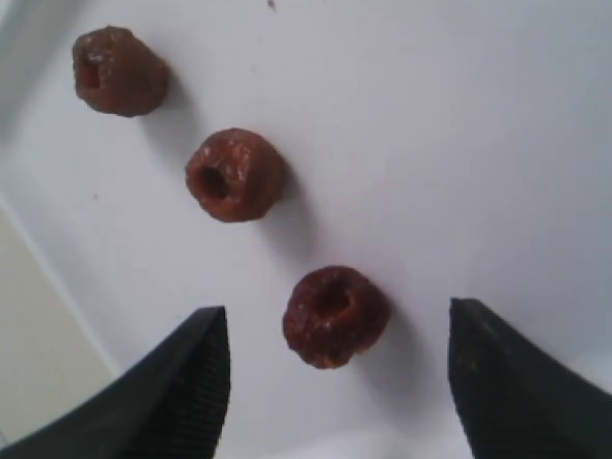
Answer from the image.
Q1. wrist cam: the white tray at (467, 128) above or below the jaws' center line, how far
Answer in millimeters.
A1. Up 47 mm.

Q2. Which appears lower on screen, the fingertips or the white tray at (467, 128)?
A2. The fingertips.

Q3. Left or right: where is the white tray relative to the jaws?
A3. Right.

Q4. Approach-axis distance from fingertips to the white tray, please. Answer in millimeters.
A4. Approx. 15 mm.

